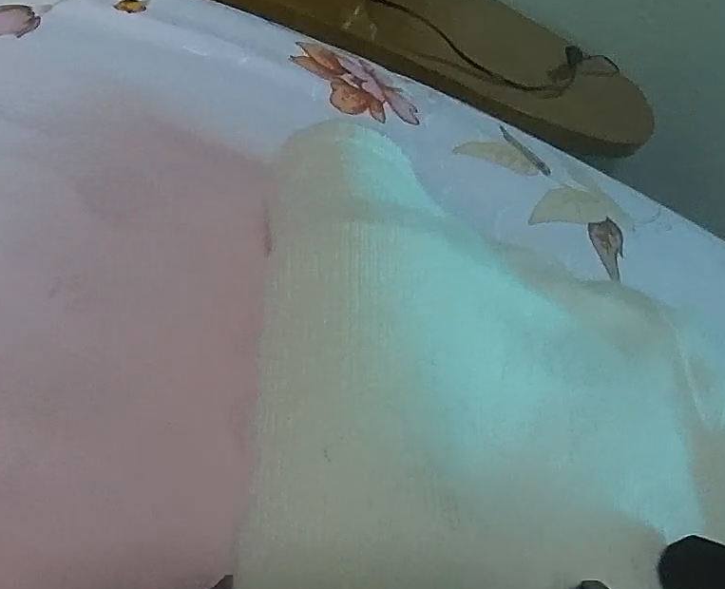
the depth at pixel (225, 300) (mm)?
Roughly 198 mm.

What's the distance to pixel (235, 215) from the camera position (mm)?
I'd say 228 mm.

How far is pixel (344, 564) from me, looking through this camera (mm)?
Roughly 128 mm from the viewpoint.

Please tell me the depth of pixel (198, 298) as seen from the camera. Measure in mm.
Roughly 194 mm.

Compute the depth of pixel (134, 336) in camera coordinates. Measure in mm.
173 mm, roughly.

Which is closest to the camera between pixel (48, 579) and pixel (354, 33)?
Pixel (48, 579) is the nearer one.

